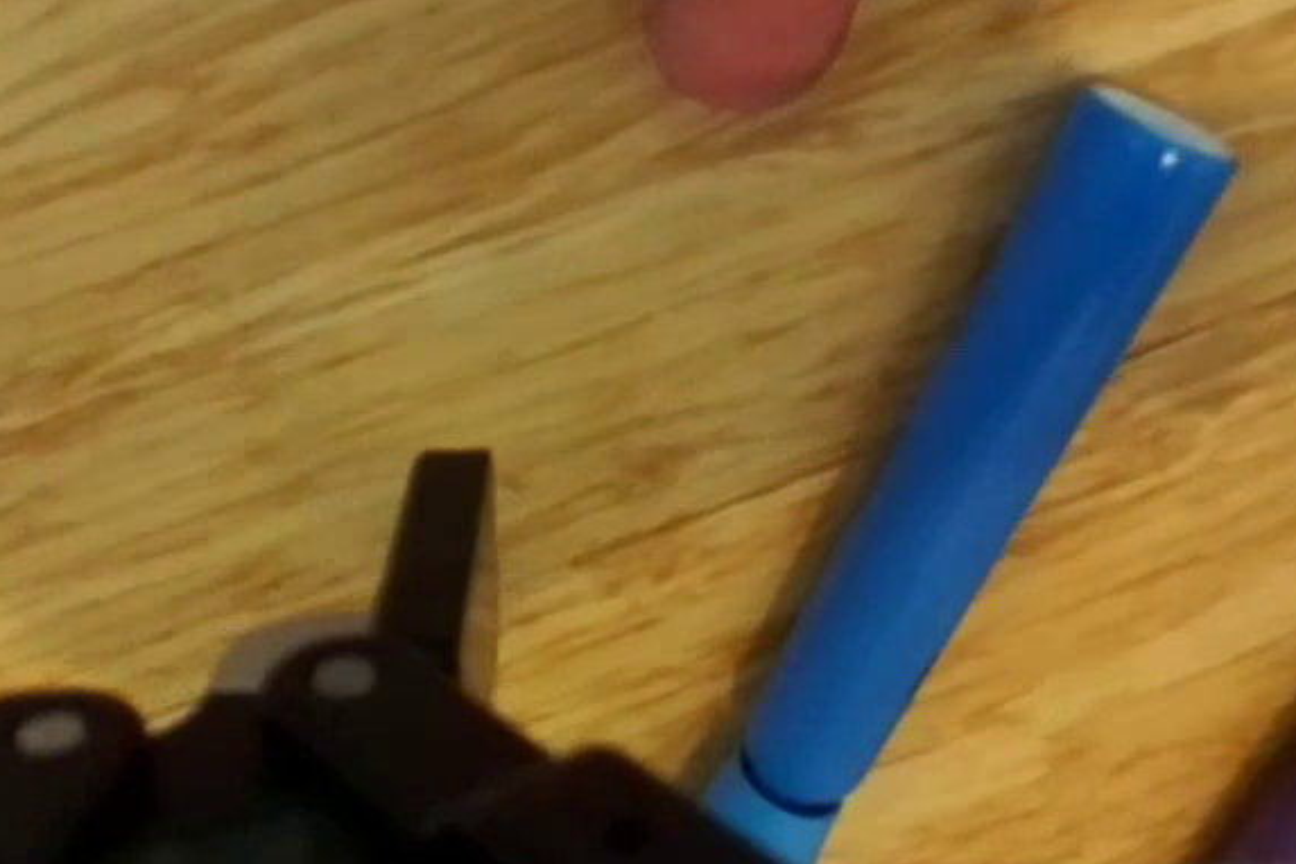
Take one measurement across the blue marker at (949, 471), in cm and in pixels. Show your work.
True size ≈ 1.6 cm
Edges: (900, 441), (1022, 515)
Size in pixels = sqrt((1022 - 900)^2 + (515 - 441)^2) = 143 px
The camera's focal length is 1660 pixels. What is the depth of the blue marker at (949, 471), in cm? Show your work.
Depth = focal length * true size / size in pixels = 1660 * 1.6 / 143 = 18.6 cm
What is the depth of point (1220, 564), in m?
0.209
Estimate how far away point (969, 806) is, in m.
0.225
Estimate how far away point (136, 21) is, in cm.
18.2
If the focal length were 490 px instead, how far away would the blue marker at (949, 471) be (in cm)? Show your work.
Depth = focal length * true size / size in pixels = 490 * 1.6 / 143 = 5.5 cm
